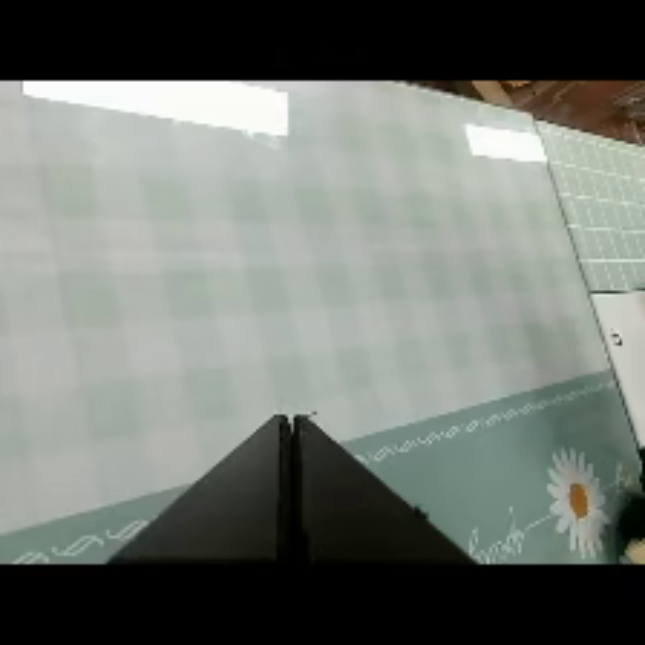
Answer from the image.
Q: Estimate depth: the surface at (476, 332). Answer in a sentence.
A: From where the picture was taken, the surface at (476, 332) is about 73.2 cm away.
Q: distance camera the surface at (393, 378)
Answer in a sentence.
A: The surface at (393, 378) appears at a camera distance of 63.0 cm.
Q: What's the depth to the surface at (482, 329)? Answer in a sentence.
A: The camera depth at the surface at (482, 329) is 74.1 cm.
